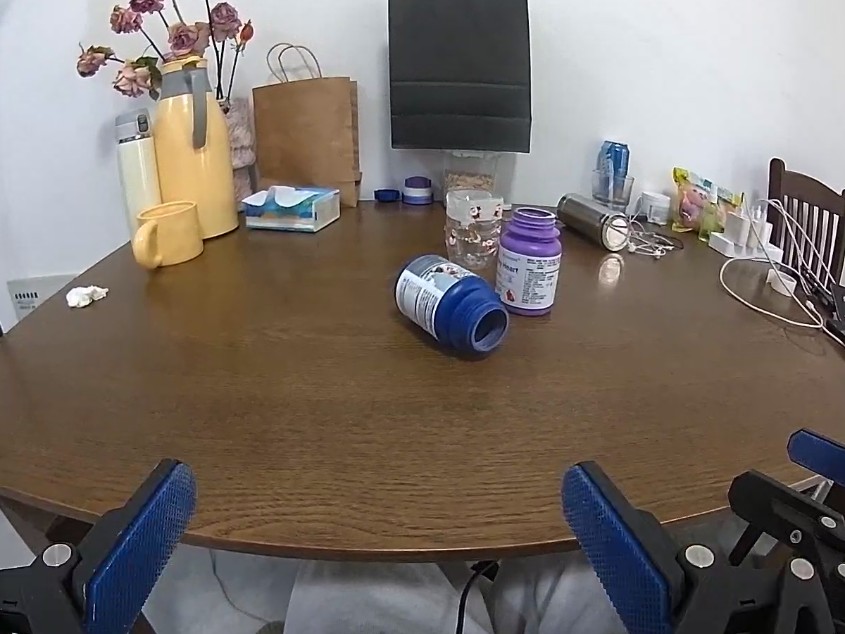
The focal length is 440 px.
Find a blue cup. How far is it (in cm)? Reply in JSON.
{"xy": [449, 305], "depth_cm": 33.3}
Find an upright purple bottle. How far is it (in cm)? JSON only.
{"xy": [529, 270], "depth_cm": 39.4}
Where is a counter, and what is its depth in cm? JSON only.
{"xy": [310, 425], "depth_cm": 28.8}
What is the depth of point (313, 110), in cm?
75.4
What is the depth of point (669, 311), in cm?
43.2
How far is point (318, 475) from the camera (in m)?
0.249
